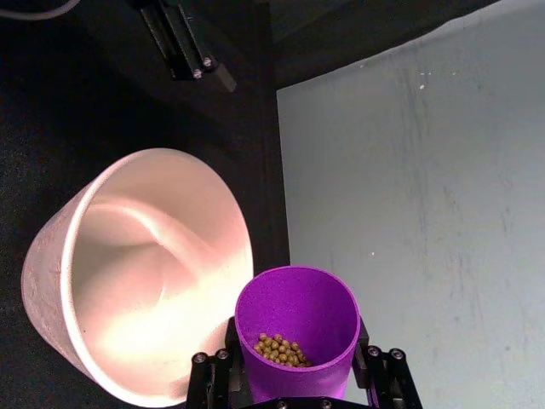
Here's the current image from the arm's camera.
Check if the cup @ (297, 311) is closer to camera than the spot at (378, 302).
Yes.

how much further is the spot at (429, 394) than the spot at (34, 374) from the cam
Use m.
0.434 m.

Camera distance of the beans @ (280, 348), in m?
0.164 m.

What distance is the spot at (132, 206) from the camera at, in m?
0.229 m.

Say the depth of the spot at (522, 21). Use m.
0.598 m.

